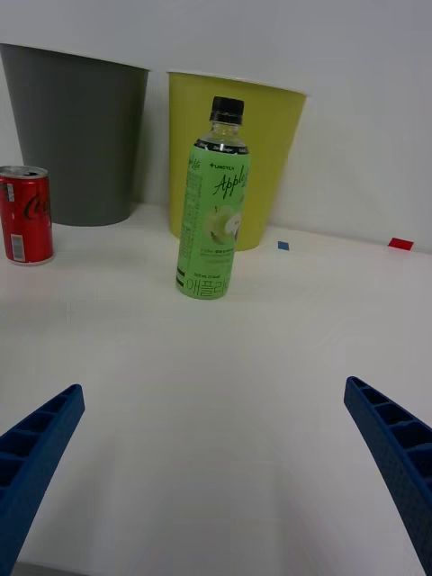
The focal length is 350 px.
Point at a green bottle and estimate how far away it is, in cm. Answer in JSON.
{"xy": [218, 171], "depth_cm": 33.6}
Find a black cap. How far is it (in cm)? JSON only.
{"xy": [229, 111], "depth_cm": 32.6}
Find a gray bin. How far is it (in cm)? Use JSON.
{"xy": [85, 127], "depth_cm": 48.1}
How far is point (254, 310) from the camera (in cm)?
40.6
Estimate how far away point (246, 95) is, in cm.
42.5
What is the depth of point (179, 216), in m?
0.547
